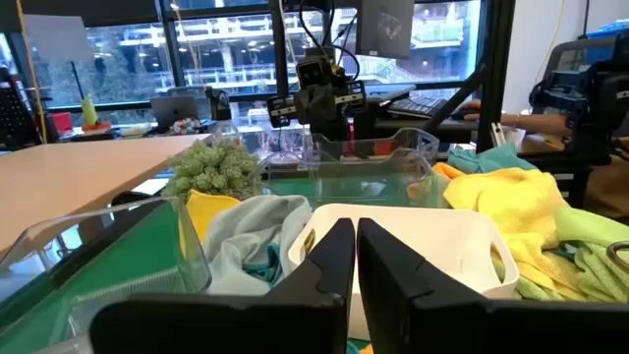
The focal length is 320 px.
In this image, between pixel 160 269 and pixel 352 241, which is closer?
pixel 352 241

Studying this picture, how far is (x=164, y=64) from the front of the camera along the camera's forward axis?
130.11 inches

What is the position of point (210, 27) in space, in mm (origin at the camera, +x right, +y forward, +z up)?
(-1089, 3228, 1564)

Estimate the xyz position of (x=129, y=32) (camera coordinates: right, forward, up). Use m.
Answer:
(-1.904, 3.187, 1.490)

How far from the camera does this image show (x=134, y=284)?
1.295 feet

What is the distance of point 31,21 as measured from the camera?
2.61 m

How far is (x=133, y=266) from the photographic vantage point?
0.42 meters

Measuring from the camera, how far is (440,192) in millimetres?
420

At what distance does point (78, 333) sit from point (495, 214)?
46.9 cm

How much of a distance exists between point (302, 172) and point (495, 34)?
50.6 centimetres

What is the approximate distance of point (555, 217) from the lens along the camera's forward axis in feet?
1.14

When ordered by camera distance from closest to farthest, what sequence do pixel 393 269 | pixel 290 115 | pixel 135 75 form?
pixel 393 269, pixel 290 115, pixel 135 75

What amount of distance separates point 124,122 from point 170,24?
1160mm

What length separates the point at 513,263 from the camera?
11.61 inches

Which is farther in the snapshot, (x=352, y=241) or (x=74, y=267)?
(x=74, y=267)

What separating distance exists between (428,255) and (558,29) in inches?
139.89

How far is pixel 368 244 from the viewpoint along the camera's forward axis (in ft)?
0.29
